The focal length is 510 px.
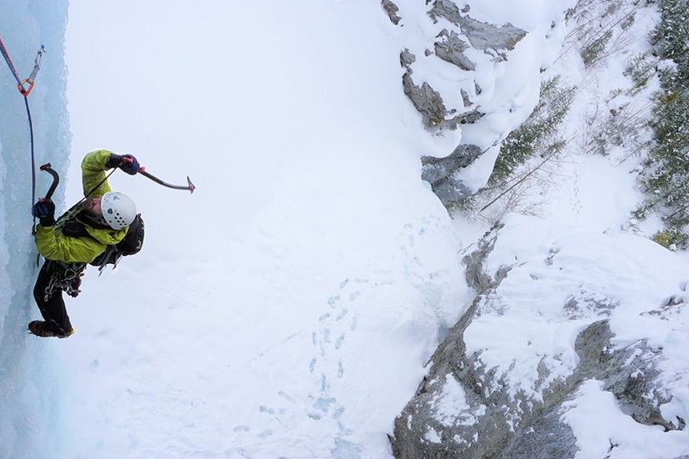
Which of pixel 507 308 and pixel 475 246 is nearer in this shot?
pixel 507 308

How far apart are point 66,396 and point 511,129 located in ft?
37.1

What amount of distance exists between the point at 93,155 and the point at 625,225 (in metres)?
16.9

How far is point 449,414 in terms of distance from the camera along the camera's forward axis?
664 cm

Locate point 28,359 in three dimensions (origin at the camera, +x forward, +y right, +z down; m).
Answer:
(4.54, -2.91, 1.20)

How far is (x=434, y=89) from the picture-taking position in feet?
35.8

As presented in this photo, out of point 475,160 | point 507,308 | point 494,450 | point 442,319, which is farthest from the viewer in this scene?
point 475,160

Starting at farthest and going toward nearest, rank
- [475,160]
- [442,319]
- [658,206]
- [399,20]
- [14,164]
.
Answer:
[658,206]
[475,160]
[399,20]
[442,319]
[14,164]

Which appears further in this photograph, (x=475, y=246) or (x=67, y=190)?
(x=475, y=246)

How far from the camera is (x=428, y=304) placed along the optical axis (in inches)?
347

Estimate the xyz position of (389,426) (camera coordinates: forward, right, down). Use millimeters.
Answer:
(7281, 630, 2783)

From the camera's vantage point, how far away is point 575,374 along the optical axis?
5.97m

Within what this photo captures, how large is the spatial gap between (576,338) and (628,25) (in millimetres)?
17754

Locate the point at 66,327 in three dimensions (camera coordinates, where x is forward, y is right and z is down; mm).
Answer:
(4486, -2522, 889)

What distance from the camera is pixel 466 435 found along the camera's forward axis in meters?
6.29

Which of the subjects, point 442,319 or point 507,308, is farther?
point 442,319

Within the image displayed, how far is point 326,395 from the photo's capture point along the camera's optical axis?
7.02 metres

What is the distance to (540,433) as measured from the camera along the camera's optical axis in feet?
17.8

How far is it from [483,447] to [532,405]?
0.74 meters

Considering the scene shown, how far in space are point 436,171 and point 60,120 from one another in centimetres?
861

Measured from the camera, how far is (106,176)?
4532 mm

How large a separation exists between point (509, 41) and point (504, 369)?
7.28 meters

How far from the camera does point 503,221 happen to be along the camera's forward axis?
10.1 meters
